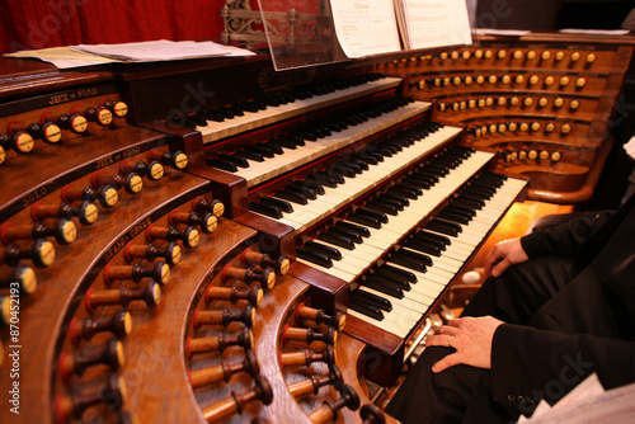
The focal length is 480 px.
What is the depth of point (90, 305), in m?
0.663
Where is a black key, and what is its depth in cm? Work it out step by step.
Position in the image: (371, 298)
Opposite edges: (351, 292), (391, 307)
Apparent size = √((391 − 351)² + (307 − 292)²) = 43 px
Real size ≈ 8.5 cm
Distance from the camera = focal length × real size / apparent size = 480 × 8.5 / 43 = 94.9 cm
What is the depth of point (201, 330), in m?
0.752
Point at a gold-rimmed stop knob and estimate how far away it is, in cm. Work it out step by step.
Position in the image: (137, 272)
Opposite edges: (104, 273), (169, 272)
Apparent size = √((169 − 104)² + (273 − 272)²) = 65 px
Real size ≈ 9.5 cm
Distance from the camera = focal length × real size / apparent size = 480 × 9.5 / 65 = 70.2 cm
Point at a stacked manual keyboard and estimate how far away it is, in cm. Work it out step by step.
Position in the image: (410, 245)
Opposite edges: (349, 298), (494, 174)
Apparent size = √((494 − 349)² + (298 − 174)²) = 191 px
Real size ≈ 43.5 cm
Distance from the camera = focal length × real size / apparent size = 480 × 43.5 / 191 = 109.3 cm
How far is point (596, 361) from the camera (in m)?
0.717
